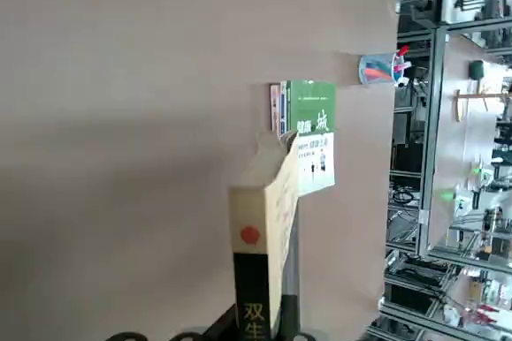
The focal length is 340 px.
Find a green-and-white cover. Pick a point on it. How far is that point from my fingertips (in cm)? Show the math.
Where the fingertips would meet: at (266, 313), depth ~ 15.6 cm
Green-and-white cover: at (311, 99), depth ~ 71.7 cm
Forward = object depth - fingertip depth = 71.7 - 15.6 = 56.1 cm
Right of the fingertips ~ 6.5 cm
Down from the fingertips ~ -26.5 cm
Straight-line distance = sqrt(forward**2 + right**2 + down**2) = sqrt(56.1**2 + 6.5**2 + (-26.5)**2) = 62.4 cm
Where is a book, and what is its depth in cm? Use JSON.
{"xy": [263, 194], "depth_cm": 8.8}
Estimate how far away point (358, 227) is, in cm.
112.1
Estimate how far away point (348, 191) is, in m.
1.023
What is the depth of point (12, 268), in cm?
37.9
